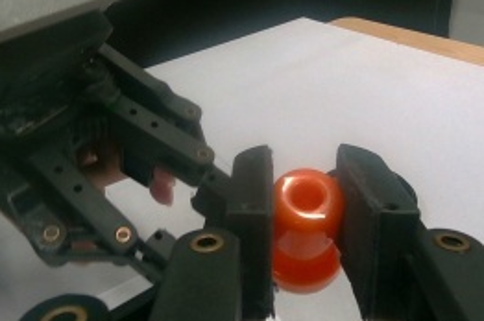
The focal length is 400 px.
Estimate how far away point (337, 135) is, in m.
0.351
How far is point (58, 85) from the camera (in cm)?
14.5
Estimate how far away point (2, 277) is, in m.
0.259
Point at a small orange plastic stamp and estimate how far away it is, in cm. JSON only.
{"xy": [309, 196], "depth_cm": 9.6}
